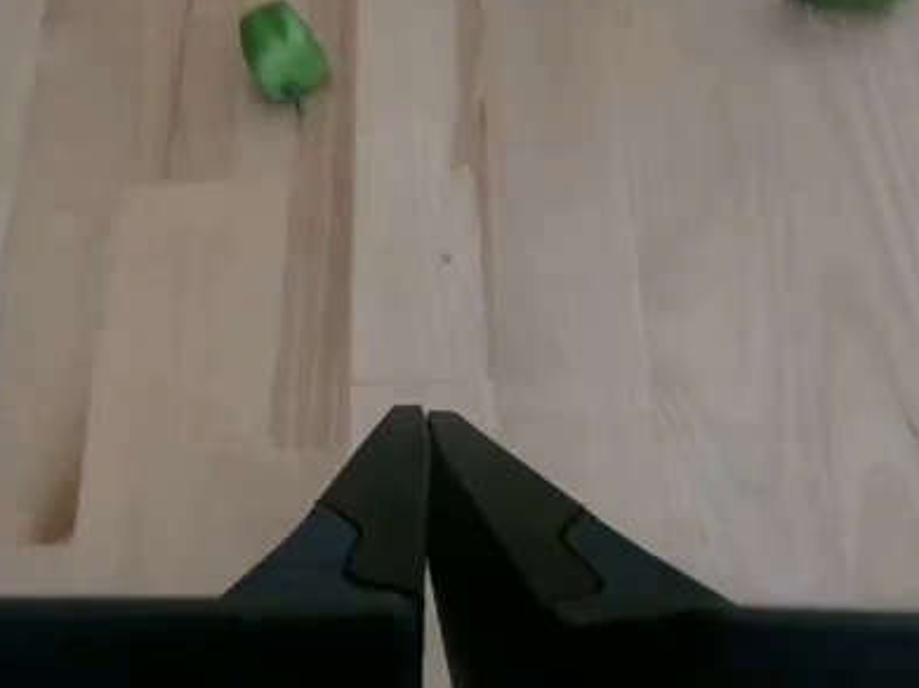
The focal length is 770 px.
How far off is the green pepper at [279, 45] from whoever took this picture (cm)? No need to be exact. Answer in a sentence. The scene depth at the green pepper at [279, 45] is 27 centimeters.
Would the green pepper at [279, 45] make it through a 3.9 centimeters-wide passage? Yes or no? yes
